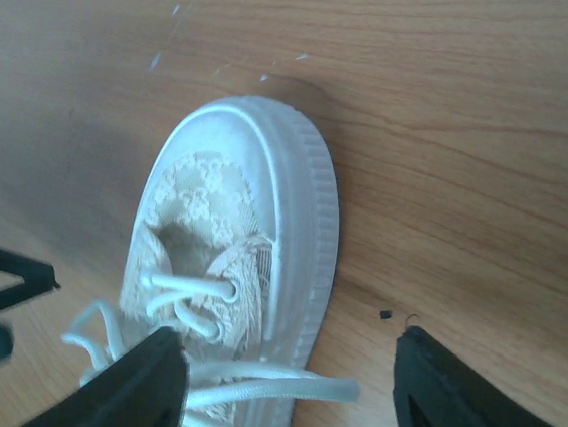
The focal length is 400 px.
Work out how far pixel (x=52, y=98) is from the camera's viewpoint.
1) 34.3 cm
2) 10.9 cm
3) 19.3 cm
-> 1
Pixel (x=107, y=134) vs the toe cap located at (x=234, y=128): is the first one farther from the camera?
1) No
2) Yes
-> 2
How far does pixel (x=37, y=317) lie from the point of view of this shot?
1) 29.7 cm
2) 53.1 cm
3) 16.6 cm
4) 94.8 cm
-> 1
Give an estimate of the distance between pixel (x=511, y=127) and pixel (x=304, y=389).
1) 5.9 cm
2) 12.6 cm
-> 2
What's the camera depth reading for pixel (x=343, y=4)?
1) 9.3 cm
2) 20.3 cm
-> 2
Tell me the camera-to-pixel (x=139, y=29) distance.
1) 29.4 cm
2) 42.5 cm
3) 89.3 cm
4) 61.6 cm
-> 1
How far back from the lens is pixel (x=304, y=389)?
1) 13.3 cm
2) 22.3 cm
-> 1
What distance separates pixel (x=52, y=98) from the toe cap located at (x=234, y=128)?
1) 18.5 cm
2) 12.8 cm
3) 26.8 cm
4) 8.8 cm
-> 3
